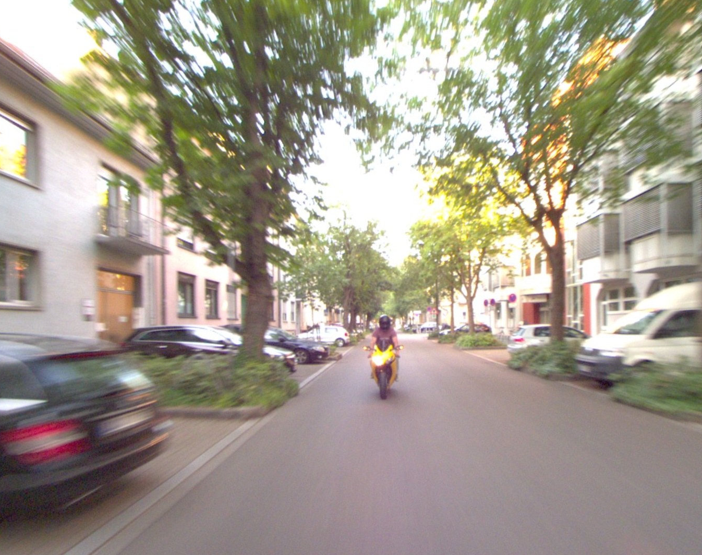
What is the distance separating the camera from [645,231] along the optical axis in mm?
17445

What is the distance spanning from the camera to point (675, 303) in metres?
9.88

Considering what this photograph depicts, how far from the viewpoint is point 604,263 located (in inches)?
821

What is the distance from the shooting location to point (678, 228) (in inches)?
635

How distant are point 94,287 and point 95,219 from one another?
6.76 feet

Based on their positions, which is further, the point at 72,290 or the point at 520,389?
the point at 72,290

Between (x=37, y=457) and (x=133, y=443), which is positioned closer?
(x=37, y=457)

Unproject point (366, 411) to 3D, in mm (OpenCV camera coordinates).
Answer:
(309, 2514, 8627)

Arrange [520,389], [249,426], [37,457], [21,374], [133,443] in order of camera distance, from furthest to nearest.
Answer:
[520,389] → [249,426] → [133,443] → [21,374] → [37,457]

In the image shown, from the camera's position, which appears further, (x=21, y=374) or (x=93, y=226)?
(x=93, y=226)

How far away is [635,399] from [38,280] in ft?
45.8

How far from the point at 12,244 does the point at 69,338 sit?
9.81 ft

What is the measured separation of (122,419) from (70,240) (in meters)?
11.7

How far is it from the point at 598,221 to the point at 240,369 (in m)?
15.2

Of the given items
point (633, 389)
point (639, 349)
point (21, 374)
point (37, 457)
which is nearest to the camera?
point (37, 457)

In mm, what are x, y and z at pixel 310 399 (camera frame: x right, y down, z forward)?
(-882, 2735, 10408)

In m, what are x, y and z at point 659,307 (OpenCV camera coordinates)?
(6.95, 0.70, 10.25)

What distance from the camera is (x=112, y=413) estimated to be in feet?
12.8

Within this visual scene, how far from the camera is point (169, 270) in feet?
64.8

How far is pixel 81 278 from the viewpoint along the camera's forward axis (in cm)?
1433

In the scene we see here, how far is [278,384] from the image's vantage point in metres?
9.57

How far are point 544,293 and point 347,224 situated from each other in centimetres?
1391

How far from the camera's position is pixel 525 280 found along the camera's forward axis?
32747 millimetres
